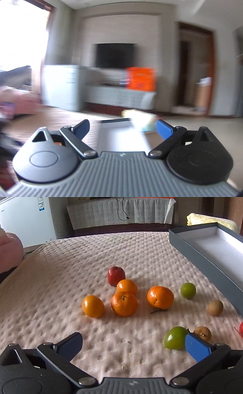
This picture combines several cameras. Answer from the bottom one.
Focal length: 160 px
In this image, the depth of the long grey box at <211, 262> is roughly 251 millimetres.
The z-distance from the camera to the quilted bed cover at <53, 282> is 327 millimetres.
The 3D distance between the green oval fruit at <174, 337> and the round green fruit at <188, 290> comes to 99 millimetres.
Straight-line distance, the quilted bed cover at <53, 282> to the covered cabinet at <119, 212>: 1556 millimetres.
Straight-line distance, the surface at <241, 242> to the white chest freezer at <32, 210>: 1892 millimetres.
